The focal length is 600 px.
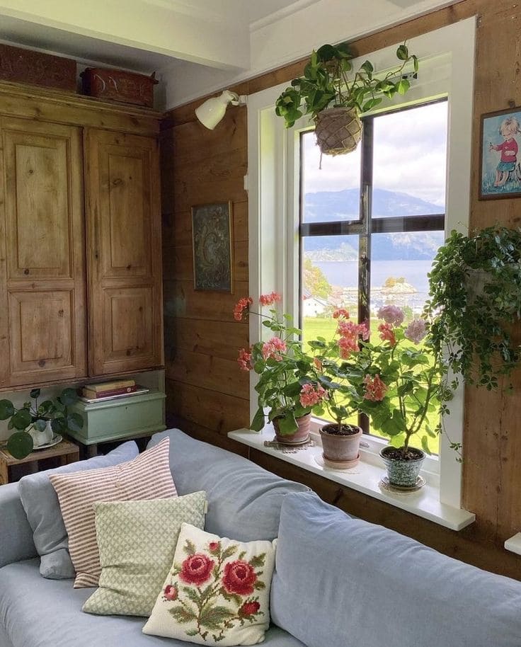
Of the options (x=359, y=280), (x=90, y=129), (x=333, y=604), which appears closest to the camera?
(x=333, y=604)

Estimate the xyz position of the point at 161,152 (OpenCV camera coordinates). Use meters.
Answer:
(-0.54, -0.93, 3.26)

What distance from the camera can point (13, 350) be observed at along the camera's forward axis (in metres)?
2.69

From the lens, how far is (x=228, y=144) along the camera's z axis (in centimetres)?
279

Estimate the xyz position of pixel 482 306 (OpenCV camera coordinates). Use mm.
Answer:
(634, -48, 1709)

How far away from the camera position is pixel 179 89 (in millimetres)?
3064

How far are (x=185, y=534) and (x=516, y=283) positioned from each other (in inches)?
49.6

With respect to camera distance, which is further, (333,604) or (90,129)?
(90,129)

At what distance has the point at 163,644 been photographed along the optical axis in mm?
1707

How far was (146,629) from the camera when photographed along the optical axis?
1748mm

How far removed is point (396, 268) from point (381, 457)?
70cm

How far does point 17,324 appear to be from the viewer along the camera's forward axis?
269 cm

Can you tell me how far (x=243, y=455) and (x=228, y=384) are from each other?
34 centimetres

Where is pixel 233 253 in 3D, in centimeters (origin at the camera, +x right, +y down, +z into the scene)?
(-13, -33, 279)

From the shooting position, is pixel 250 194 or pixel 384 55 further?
pixel 250 194

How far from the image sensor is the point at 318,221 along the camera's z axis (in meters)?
2.56

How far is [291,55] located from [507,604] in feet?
6.70

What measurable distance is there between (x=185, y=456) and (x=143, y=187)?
1.41m

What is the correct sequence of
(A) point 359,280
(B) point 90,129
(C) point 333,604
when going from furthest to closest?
(B) point 90,129 → (A) point 359,280 → (C) point 333,604

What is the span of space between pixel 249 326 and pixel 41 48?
1.64 metres

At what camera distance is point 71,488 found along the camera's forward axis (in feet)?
6.93

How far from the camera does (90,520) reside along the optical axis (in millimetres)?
2064

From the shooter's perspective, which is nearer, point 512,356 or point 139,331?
point 512,356
